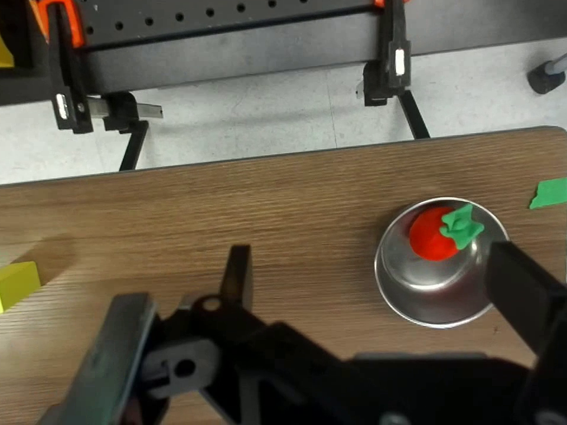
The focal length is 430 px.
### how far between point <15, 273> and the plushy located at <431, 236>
390 millimetres

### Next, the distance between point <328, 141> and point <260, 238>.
708 millimetres

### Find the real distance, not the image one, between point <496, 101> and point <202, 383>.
1167 millimetres

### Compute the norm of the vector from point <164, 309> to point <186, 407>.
118 millimetres

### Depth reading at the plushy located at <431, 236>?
378 millimetres

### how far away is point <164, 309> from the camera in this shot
458 millimetres

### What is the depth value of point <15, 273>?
421 millimetres

